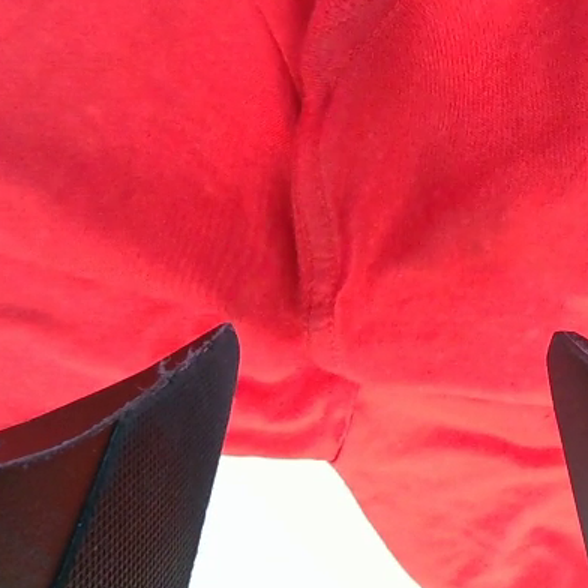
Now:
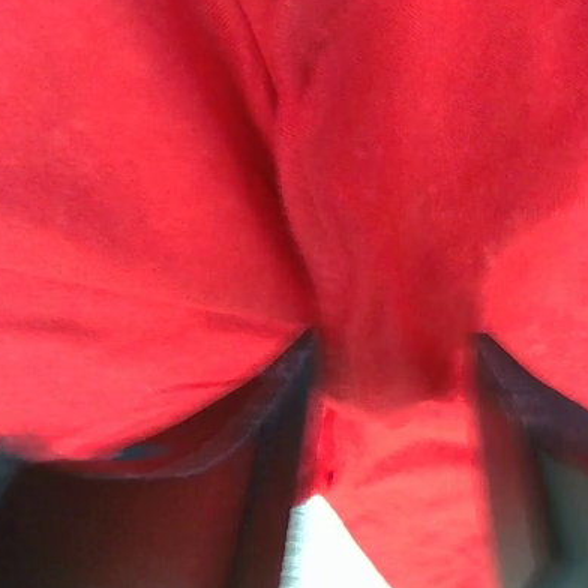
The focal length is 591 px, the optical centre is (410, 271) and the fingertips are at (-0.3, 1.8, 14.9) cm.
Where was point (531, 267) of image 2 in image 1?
[525, 258]
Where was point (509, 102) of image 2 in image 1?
[504, 116]
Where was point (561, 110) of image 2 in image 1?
[549, 122]
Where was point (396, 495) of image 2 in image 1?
[406, 477]
